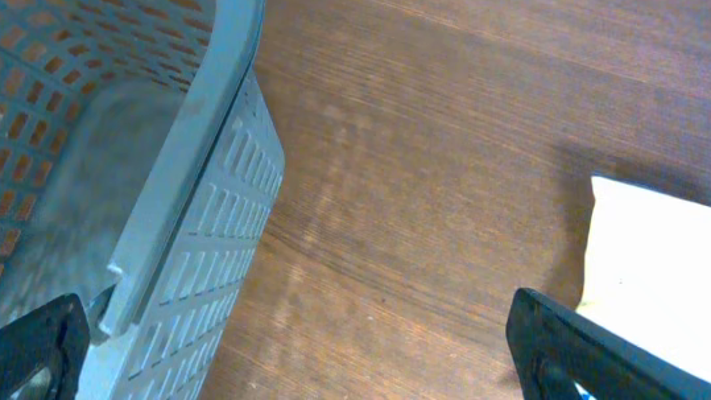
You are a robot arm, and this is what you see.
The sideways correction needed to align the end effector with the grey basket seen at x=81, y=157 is 22.7 centimeters left.
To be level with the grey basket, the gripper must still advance 32.7 centimeters.
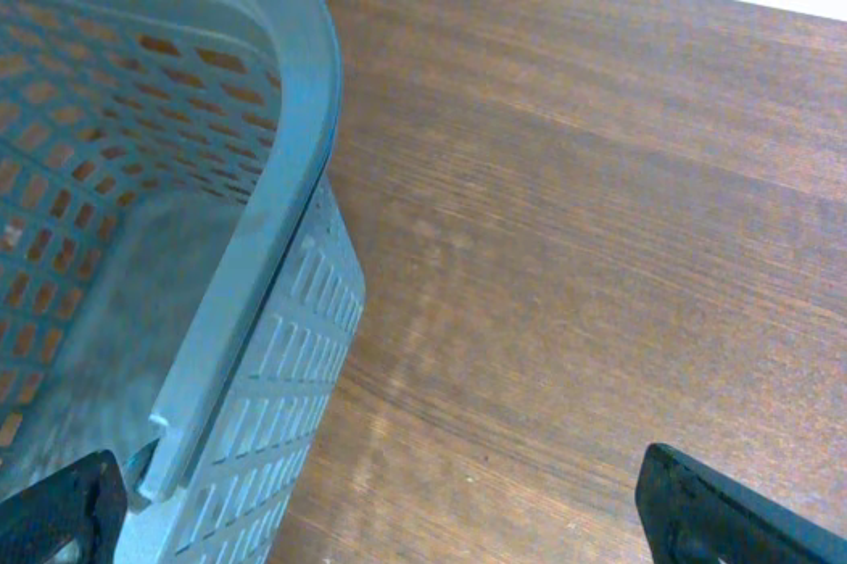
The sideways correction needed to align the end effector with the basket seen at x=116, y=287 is 22.7 centimeters left.
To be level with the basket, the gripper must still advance 32.5 centimeters.
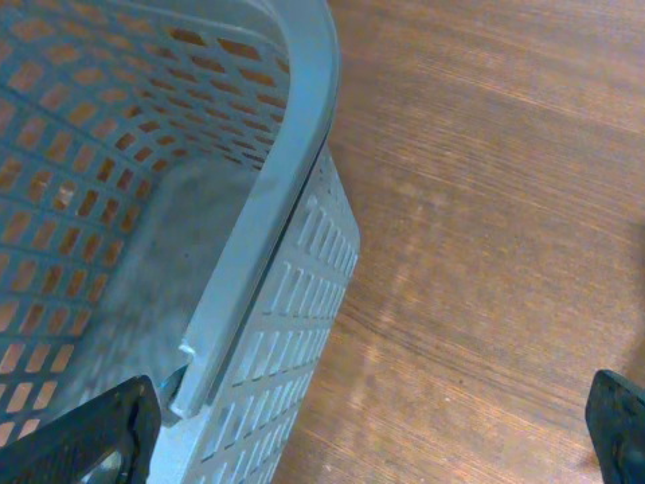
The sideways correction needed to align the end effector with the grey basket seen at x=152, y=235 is 22.7 centimeters left.
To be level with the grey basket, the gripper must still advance 32.7 centimeters.
